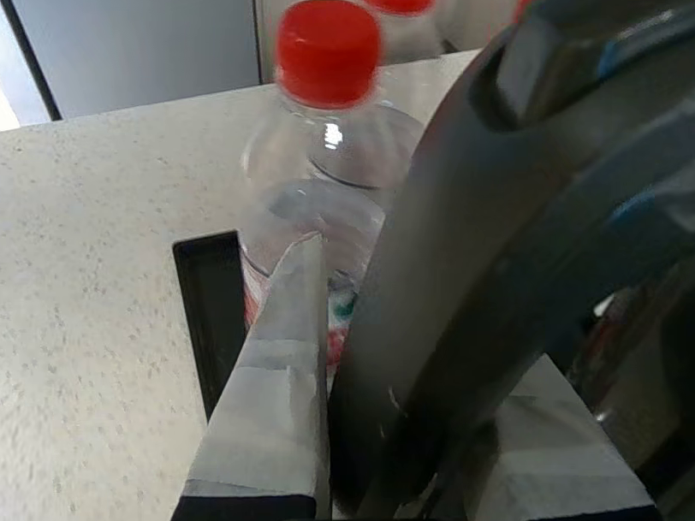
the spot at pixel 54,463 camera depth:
291 mm
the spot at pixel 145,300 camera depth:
363 mm
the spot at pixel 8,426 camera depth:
303 mm
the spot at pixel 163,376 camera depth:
327 mm
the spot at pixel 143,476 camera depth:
289 mm
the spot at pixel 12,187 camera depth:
421 mm
